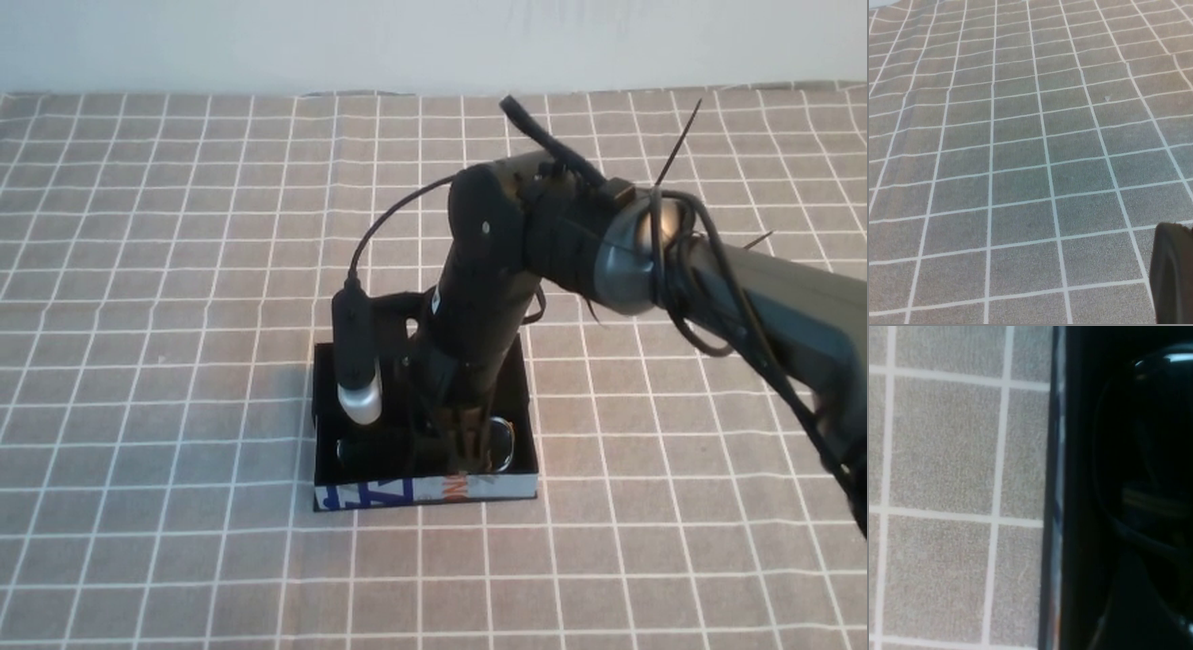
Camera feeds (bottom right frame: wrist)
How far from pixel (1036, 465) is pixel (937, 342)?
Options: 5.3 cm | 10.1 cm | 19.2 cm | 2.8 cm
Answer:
5.3 cm
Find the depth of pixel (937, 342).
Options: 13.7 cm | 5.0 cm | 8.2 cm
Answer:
13.7 cm
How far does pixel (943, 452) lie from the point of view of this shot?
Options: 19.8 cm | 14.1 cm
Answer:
14.1 cm
